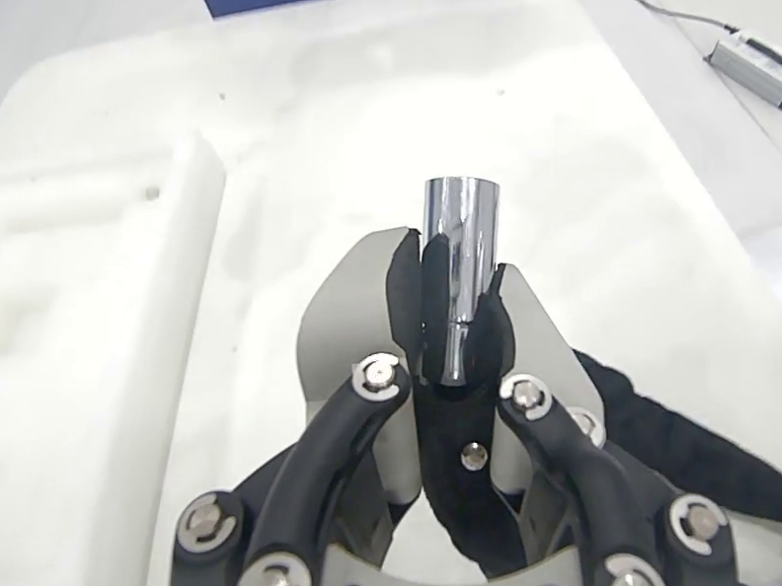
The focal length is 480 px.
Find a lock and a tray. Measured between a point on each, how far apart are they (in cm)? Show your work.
Lock: pixel (457, 303), depth ≈ 10.9 cm
Tray: pixel (50, 339), depth ≈ 26.4 cm
Difference in the image plane ≈ 23.9 cm
Depth difference = 26.4 - 10.9 = 15.5 cm
Straight-line distance = sqrt(difference in the image plane^2 + depth difference^2) = sqrt(23.9^2 + 15.5^2) = 28.5 cm
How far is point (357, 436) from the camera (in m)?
0.08
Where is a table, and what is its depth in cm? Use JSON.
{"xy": [604, 162], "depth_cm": 35.7}
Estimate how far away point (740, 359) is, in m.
0.27
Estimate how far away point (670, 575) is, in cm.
6.6
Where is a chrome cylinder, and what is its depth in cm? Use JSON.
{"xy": [463, 225], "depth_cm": 10.9}
